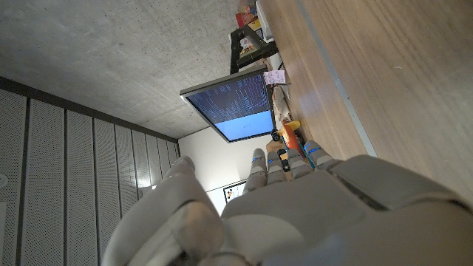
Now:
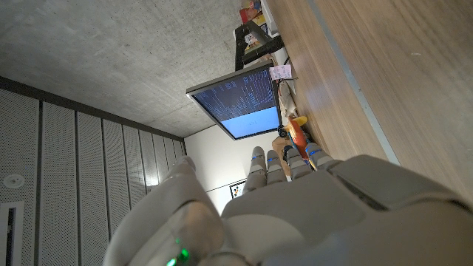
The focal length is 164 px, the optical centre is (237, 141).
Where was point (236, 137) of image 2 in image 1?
[230, 140]
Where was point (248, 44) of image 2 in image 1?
[244, 48]
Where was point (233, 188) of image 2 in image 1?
[227, 191]
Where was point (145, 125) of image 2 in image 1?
[139, 125]
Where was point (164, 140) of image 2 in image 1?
[157, 141]
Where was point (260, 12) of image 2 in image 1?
[256, 17]
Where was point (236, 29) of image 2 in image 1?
[231, 33]
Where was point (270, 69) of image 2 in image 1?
[265, 73]
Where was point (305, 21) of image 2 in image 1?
[298, 29]
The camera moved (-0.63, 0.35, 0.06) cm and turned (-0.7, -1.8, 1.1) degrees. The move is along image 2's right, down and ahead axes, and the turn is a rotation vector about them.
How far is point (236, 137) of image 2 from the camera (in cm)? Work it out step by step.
Same point in image 1: (230, 140)
Lens distortion: small
Without the rotation = (230, 140) rotated by (0.7, 1.8, -1.1) degrees = (235, 138)
Disparity in x = 235 - 236 = -1 px, too small to triangulate
Depth ≈ 112.4 cm
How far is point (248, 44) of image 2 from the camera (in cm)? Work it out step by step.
Same point in image 1: (244, 48)
Lens distortion: small, but non-square pixels can throw off triangulation
Depth ≈ 88.3 cm
